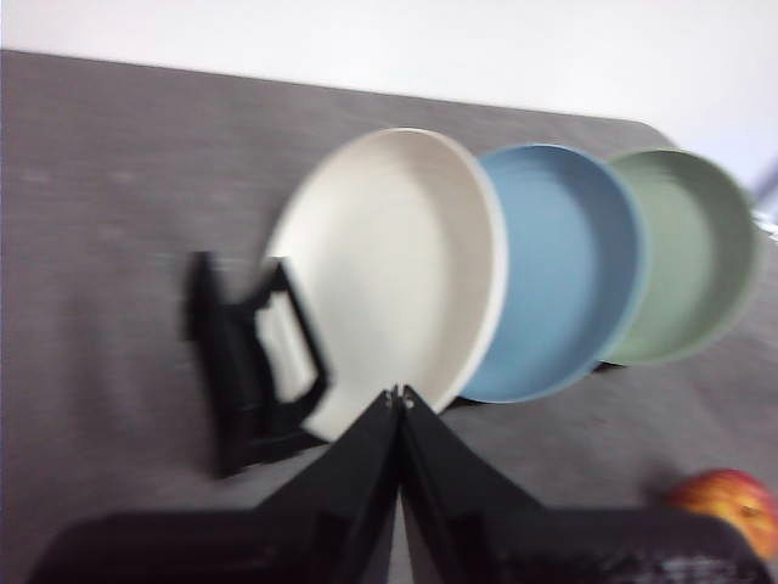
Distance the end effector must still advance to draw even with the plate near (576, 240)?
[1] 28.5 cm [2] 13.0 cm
1
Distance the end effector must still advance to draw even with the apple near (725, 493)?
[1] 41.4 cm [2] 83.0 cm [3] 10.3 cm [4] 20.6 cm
4
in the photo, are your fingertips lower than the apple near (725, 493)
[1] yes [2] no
2
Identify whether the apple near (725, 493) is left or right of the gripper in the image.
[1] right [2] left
1
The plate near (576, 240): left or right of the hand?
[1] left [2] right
2
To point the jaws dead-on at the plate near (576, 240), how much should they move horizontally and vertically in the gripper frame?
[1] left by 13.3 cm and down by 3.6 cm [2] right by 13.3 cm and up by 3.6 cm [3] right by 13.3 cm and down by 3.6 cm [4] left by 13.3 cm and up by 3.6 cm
3
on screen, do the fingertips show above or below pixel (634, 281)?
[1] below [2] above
1
